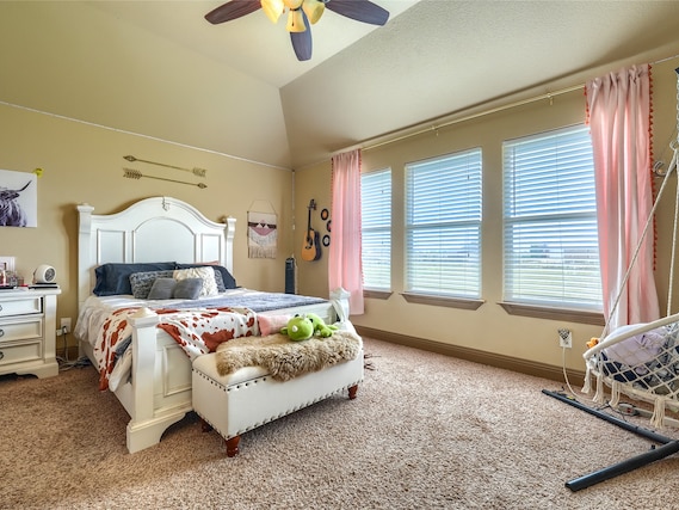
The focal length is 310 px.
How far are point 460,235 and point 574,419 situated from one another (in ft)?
5.75

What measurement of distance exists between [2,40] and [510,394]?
4742 millimetres

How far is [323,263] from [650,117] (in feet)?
11.4

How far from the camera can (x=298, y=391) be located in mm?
1844

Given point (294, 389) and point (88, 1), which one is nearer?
point (294, 389)

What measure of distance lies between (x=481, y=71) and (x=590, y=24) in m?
0.72

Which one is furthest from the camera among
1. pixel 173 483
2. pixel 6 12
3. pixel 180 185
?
pixel 180 185

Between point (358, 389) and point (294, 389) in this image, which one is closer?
point (294, 389)

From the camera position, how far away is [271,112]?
3.89 metres

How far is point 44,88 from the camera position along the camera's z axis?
283cm

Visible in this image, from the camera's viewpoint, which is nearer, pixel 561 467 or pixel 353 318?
pixel 561 467

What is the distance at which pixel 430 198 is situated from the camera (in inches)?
134

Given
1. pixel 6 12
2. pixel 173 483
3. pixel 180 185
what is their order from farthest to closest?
pixel 180 185
pixel 6 12
pixel 173 483

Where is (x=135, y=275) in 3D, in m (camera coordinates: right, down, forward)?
(-1.93, 0.19, 2.99)

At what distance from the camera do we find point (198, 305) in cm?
243

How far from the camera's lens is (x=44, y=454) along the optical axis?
1.61m

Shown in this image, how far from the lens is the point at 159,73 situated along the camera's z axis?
120 inches

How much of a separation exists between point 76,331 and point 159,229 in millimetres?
1237

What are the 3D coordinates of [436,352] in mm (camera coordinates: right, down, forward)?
(1009, 1024, 3282)

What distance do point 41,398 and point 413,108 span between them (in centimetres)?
390

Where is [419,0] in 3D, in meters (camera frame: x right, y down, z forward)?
(0.59, -1.88, 2.32)

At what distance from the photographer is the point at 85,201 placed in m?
3.18

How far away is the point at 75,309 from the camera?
308 centimetres
